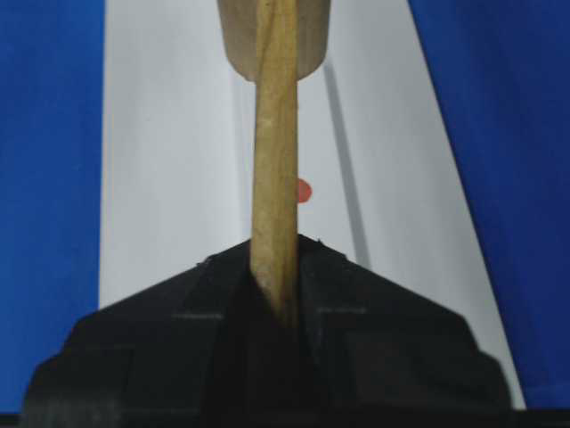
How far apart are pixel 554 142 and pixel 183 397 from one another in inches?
15.99

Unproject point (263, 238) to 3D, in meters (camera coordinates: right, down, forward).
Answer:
(-0.004, 0.003, 0.123)

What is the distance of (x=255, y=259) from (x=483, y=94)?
1.146ft

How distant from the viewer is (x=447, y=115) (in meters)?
0.41

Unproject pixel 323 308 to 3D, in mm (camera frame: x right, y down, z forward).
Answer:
(6, 13, 87)

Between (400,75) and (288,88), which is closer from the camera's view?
(288,88)

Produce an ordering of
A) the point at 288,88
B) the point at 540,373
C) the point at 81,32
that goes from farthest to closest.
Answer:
the point at 81,32, the point at 540,373, the point at 288,88

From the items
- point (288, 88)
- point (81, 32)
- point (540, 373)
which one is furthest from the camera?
point (81, 32)

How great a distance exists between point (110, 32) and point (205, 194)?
14.4cm

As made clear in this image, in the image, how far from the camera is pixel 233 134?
0.37 meters

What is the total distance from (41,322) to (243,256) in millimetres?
221

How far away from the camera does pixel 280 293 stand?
120mm

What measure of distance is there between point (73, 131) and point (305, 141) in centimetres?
14.5

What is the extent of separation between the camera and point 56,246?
12.81 inches

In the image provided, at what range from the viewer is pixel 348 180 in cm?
36.5

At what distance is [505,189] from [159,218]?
0.22 metres

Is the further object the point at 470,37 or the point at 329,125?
the point at 470,37

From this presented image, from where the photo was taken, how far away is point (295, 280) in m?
0.12

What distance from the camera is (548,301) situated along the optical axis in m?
0.35

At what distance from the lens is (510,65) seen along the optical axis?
43.8 cm

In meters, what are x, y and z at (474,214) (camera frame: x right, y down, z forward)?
(0.124, -0.005, 0.372)

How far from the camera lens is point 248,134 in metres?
0.36

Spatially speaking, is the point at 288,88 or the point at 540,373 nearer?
the point at 288,88
